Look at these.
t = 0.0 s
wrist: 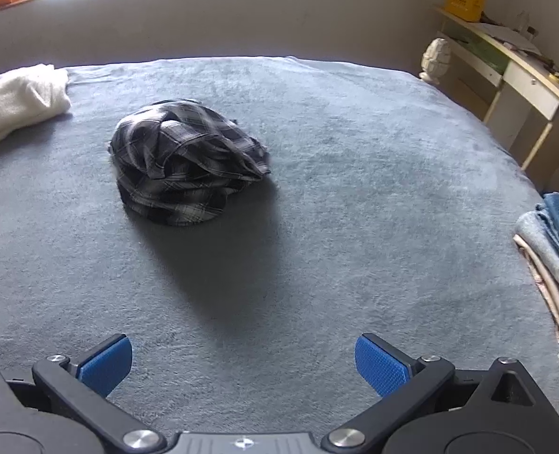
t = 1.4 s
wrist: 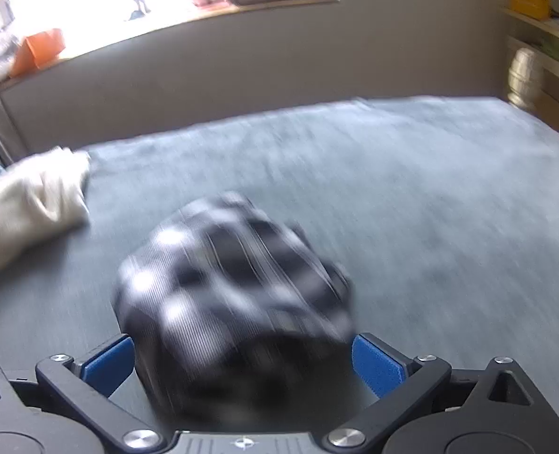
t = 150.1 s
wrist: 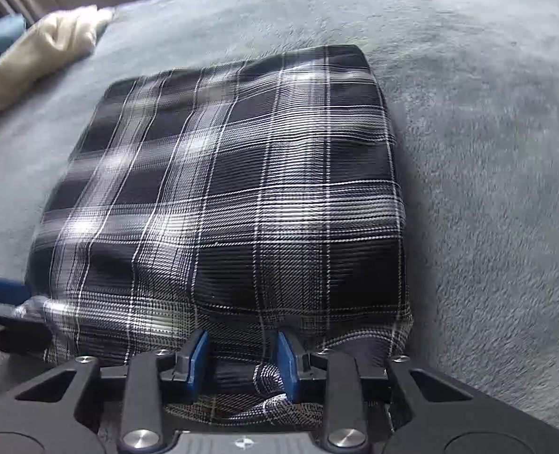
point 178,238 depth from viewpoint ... 16.6 cm
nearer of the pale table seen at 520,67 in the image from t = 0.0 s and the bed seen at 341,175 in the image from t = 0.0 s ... the bed
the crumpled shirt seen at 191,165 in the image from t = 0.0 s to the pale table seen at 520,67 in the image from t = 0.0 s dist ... 126.6 cm
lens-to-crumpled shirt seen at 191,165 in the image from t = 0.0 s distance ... 39.7 cm
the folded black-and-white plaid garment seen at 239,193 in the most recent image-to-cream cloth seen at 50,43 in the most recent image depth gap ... 24.3 cm
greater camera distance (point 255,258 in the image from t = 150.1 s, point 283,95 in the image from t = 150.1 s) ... point 283,95 in the image from t = 150.1 s
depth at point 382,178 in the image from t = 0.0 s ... 53.5 cm
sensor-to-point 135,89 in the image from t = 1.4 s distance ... 115.3 cm
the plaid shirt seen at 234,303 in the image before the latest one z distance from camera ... 23.1 cm
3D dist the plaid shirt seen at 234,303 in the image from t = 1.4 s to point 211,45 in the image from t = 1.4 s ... 112.5 cm
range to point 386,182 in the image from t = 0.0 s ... 52.8 cm
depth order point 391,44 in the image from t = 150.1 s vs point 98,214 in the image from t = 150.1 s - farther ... point 391,44 in the image from t = 150.1 s
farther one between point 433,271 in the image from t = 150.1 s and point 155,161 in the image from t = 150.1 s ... point 155,161 in the image from t = 150.1 s
